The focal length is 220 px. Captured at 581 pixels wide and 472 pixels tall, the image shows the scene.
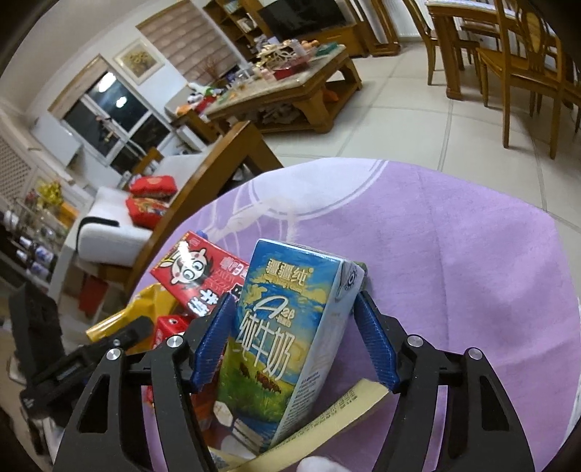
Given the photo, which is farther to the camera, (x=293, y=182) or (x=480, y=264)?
(x=293, y=182)

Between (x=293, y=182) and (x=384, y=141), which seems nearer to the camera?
(x=293, y=182)

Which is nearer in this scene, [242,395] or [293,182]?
[242,395]

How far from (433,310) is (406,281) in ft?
0.073

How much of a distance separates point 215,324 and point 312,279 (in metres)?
0.046

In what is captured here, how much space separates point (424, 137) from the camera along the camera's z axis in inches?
39.65

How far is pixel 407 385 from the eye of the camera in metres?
0.057

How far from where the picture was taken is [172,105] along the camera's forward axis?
236.1cm

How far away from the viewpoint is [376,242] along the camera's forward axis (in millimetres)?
127

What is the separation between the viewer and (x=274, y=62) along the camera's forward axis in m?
1.370

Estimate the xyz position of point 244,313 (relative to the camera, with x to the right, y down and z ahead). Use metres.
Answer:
(-0.023, 0.033, 0.103)

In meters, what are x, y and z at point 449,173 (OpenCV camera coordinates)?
(0.759, -0.344, 0.847)

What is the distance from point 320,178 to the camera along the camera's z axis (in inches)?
6.76

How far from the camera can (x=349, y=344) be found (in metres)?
0.110

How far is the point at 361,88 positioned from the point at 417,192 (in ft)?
6.587

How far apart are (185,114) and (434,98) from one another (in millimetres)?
2531

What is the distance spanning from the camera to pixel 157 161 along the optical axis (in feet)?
6.954

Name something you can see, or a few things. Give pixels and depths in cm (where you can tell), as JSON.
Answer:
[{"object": "yellow bag", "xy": [145, 309]}, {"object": "blue milk carton", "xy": [287, 327], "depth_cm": 8.9}, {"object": "yellowish paper strip", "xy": [345, 410]}]
